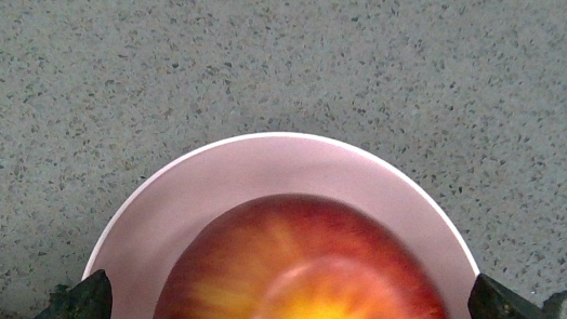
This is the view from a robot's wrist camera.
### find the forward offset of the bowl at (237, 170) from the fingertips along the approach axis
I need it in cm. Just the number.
5.3

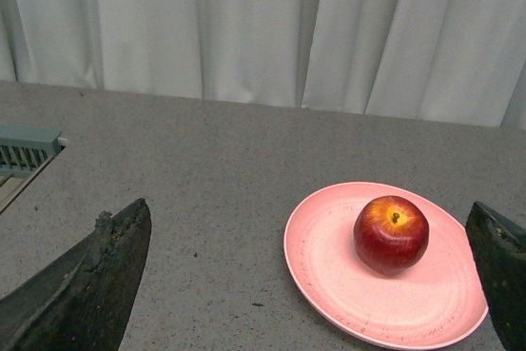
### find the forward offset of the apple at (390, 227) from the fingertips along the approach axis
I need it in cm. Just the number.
21.7

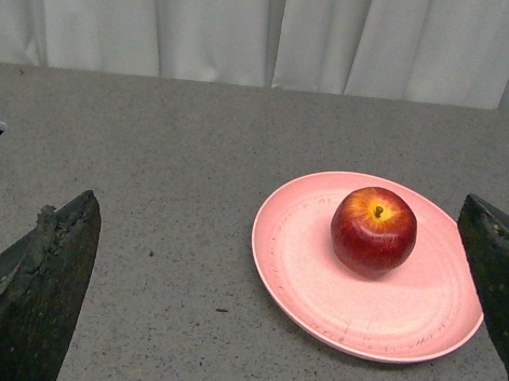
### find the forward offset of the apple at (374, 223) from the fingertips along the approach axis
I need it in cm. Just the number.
21.7

